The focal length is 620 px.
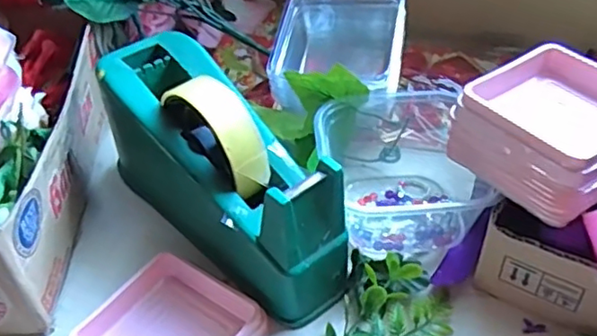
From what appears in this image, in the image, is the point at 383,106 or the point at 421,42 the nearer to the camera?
the point at 383,106

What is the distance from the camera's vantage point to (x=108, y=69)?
1.367 feet

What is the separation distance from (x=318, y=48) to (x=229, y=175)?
0.617 feet

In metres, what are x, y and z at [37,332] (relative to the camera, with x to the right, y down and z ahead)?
(-0.162, 0.102, 0.382)

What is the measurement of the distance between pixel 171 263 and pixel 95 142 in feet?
0.482

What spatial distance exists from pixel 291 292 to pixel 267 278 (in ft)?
0.055

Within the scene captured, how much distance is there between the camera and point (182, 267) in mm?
410

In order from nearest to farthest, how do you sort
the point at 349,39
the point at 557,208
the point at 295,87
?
the point at 557,208, the point at 295,87, the point at 349,39

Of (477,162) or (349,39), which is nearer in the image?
(477,162)

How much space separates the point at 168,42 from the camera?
0.446 meters

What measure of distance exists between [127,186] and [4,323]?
0.145 metres

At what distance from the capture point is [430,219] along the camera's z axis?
1.429 ft

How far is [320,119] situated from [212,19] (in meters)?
0.165

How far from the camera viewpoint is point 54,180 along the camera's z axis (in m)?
0.401

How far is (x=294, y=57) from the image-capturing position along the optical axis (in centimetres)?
51.2

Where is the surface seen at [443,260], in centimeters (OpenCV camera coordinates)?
(10.0, 6.4, 42.4)

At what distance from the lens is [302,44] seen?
52.5cm

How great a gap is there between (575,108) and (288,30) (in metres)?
0.222

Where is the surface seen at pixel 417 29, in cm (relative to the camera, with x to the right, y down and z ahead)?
(11.7, -13.6, 60.6)

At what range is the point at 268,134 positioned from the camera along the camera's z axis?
406mm

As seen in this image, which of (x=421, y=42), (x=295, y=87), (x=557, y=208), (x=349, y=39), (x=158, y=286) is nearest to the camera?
(x=557, y=208)

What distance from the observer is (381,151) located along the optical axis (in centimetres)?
49.8

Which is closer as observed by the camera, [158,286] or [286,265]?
[286,265]
